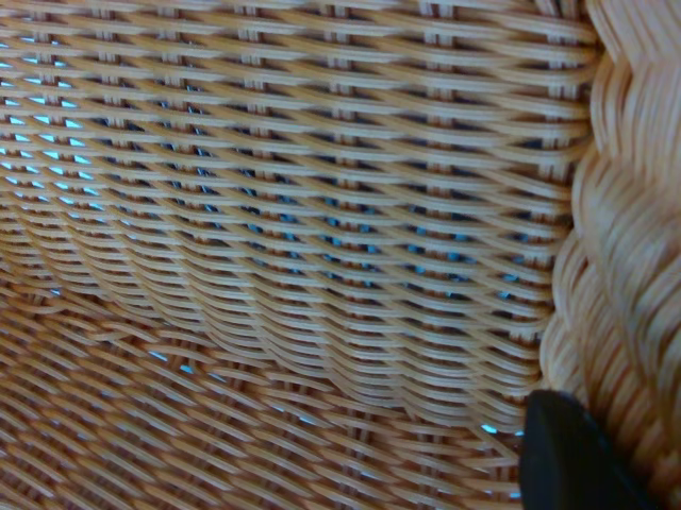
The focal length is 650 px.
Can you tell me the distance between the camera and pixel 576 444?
0.101 meters

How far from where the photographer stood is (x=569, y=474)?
0.094 m

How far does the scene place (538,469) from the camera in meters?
0.103
